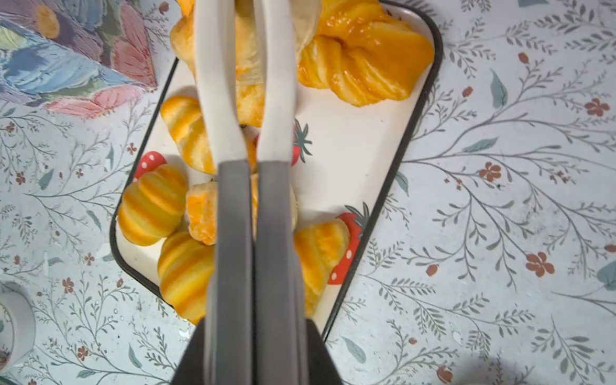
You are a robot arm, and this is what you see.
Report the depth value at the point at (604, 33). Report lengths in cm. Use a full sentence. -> The camera sees the point at (604, 33) at a depth of 31.3 centimetres.
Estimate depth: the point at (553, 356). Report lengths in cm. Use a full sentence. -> The estimated depth of the point at (553, 356) from the camera is 32.8 centimetres.
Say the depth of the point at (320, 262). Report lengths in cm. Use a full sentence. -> Seen from the camera, the point at (320, 262) lies at a depth of 32.8 centimetres.
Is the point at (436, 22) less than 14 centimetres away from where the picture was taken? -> no
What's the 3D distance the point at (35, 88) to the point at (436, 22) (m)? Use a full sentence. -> Between the point at (35, 88) and the point at (436, 22), the distance is 0.402 metres.
